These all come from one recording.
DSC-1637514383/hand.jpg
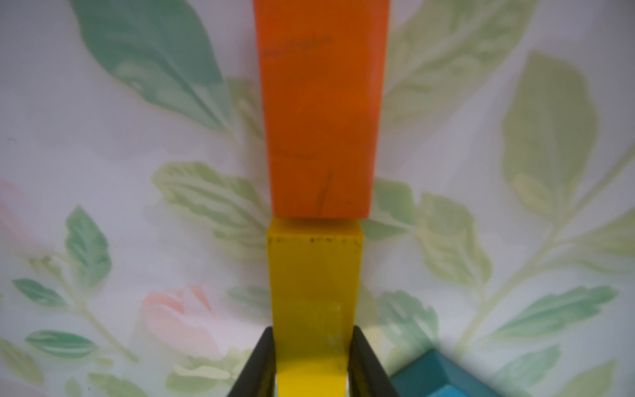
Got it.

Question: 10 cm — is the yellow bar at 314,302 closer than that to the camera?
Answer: Yes

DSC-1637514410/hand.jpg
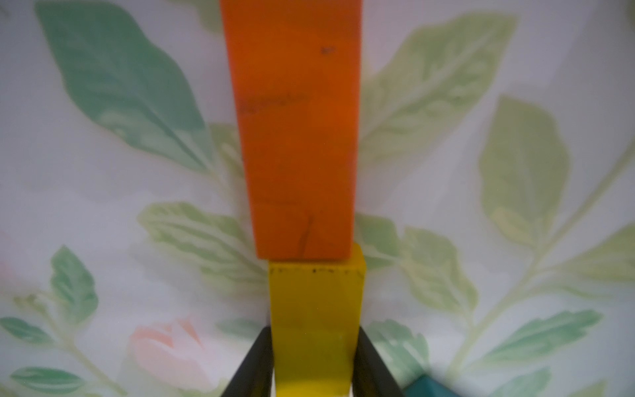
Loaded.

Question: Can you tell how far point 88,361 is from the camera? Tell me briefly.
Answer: Maybe 10.7 cm.

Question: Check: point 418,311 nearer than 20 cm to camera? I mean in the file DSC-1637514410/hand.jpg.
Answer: Yes

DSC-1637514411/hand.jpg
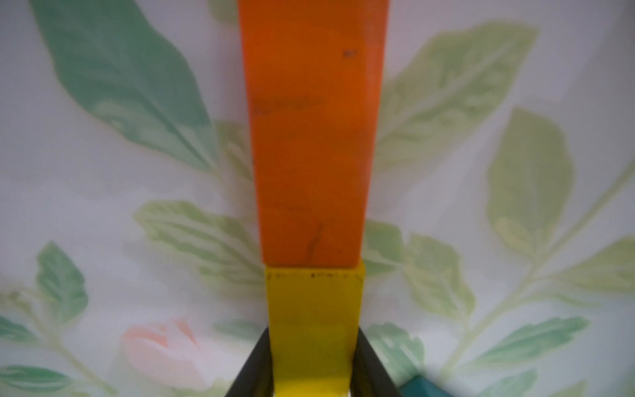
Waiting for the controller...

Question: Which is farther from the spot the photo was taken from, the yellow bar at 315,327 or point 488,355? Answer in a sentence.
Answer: I'd go with point 488,355.

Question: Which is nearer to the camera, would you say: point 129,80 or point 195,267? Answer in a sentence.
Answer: The closer one is point 129,80.

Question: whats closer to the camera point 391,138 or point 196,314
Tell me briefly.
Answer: Point 391,138, by the look of it.

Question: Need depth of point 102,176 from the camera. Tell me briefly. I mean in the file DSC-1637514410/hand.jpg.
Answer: About 7.2 cm.

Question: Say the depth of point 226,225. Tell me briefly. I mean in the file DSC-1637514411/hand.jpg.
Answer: 7.5 cm from the camera.

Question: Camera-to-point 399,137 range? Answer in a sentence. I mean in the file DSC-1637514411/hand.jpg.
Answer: I'd say 6.4 cm.

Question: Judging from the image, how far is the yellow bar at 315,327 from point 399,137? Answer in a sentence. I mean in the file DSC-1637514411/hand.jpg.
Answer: It's about 6.3 cm.

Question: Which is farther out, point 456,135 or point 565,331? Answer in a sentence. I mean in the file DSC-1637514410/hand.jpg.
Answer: That would be point 565,331.

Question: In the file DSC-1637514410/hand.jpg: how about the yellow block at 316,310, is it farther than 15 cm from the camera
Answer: No

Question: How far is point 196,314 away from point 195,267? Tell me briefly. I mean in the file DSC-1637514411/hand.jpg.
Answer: 2.3 cm

